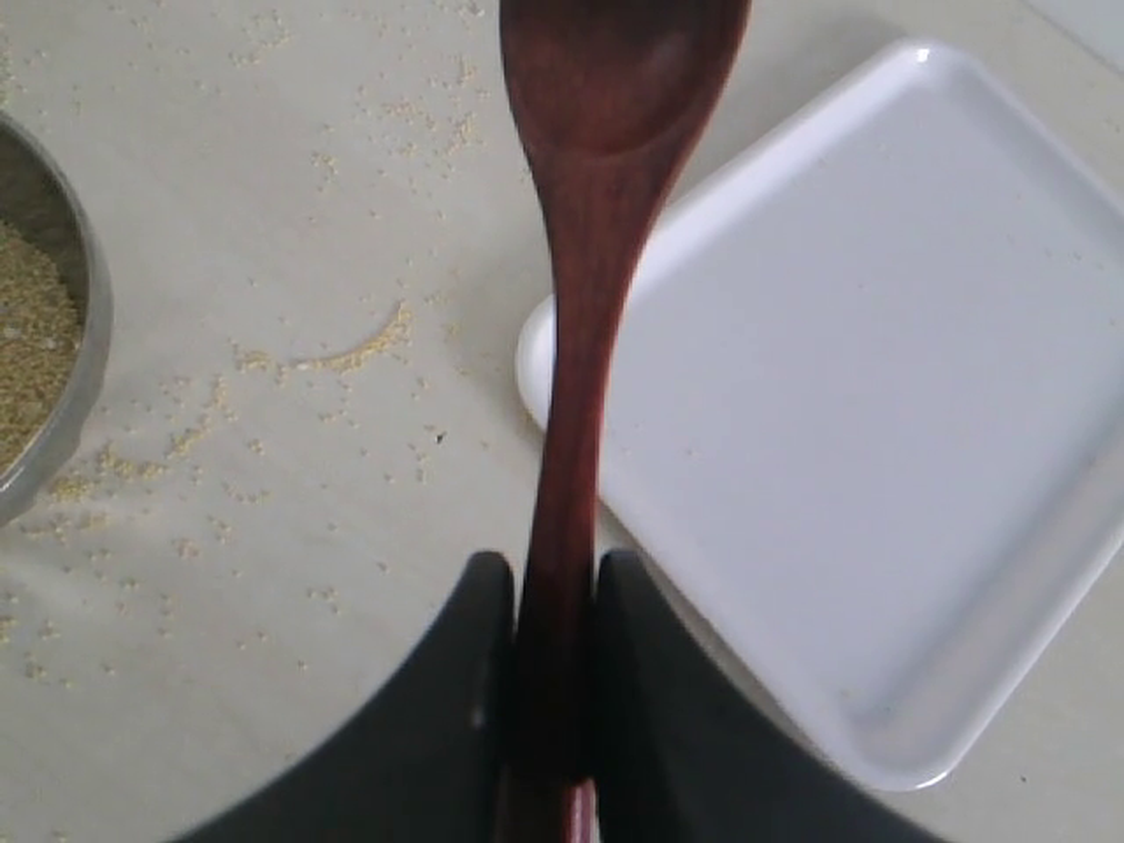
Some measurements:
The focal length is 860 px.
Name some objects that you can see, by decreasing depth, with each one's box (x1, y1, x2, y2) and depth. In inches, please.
white plastic tray: [601, 42, 1124, 790]; 12.7 in
metal bowl: [0, 112, 112, 527]; 9.0 in

